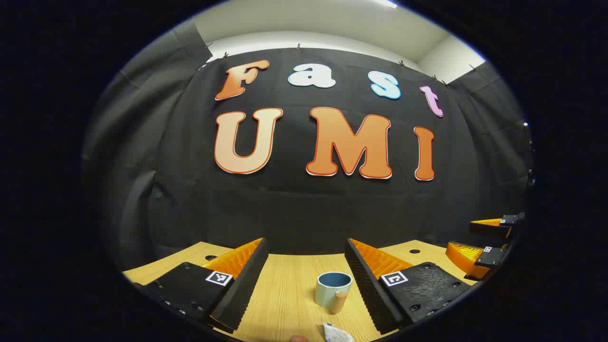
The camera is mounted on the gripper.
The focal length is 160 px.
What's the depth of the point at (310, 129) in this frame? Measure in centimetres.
53.0 cm
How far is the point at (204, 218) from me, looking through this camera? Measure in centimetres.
51.1 cm
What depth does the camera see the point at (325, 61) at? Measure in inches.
21.6 in
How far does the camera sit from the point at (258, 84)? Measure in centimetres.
53.5 cm
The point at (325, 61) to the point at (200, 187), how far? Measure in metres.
0.867 m
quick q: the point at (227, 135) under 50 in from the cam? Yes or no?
yes
